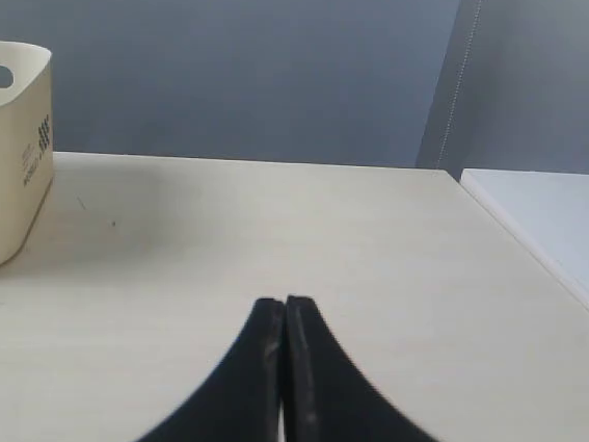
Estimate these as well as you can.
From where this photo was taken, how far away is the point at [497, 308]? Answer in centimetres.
47.8cm
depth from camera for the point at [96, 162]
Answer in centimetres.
63.1cm
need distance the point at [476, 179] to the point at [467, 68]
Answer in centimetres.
39.8cm
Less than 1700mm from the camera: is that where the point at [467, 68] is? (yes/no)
yes
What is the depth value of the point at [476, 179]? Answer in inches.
28.0in
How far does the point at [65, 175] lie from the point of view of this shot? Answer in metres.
0.597m
